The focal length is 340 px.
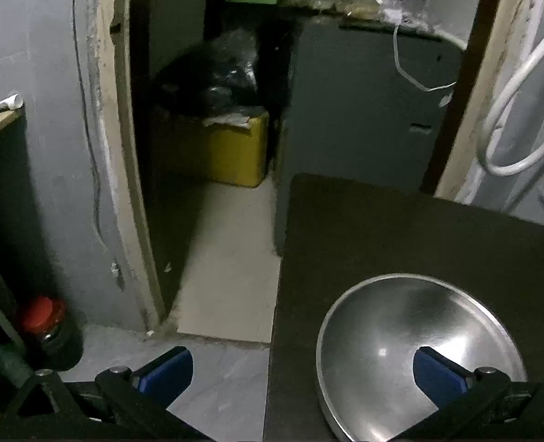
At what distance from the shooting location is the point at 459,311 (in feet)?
0.61

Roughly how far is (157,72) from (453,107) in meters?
1.38

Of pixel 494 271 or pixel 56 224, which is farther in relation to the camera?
pixel 56 224

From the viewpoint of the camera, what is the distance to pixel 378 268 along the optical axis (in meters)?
0.28

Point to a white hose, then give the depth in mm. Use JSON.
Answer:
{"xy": [493, 117], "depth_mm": 420}

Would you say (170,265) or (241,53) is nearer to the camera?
(170,265)

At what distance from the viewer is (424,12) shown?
0.96 metres

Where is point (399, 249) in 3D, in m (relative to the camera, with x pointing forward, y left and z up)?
(0.302, -0.117, -0.025)

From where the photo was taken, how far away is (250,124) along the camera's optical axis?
4.913ft

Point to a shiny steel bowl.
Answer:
[374,356]

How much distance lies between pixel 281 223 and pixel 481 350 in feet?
3.70

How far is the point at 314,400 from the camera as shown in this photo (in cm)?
18.5

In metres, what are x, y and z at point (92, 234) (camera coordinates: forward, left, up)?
(0.803, 0.466, -0.022)

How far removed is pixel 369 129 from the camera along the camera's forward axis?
98.6cm

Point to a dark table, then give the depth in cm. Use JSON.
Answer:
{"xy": [436, 235], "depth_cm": 32.5}

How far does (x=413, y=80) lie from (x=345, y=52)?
0.21 metres

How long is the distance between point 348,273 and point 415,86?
2.729ft

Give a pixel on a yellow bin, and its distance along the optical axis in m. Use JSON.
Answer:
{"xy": [235, 148], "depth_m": 1.580}

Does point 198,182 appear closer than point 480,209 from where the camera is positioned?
No

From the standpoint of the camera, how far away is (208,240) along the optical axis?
1397 millimetres

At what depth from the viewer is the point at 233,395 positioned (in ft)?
2.95
